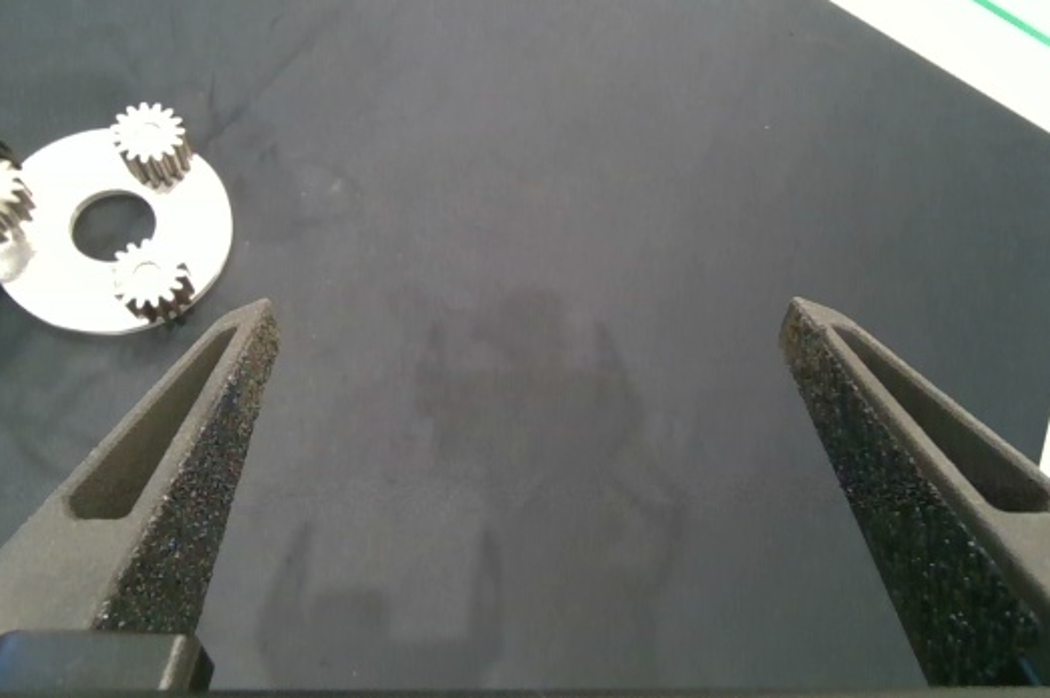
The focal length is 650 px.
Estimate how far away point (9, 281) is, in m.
0.375
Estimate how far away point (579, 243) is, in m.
0.451
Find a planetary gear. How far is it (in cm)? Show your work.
Position in the image: (153, 279)
Opposite edges: (118, 259), (185, 307)
Span in the image = √((185 - 118)² + (307 - 259)²) = 82 px
Actual span ≈ 4.7 cm
Depth = focal length × actual span / span in the image = 650 × 4.7 / 82 = 37.3 cm
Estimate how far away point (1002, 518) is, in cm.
7.5
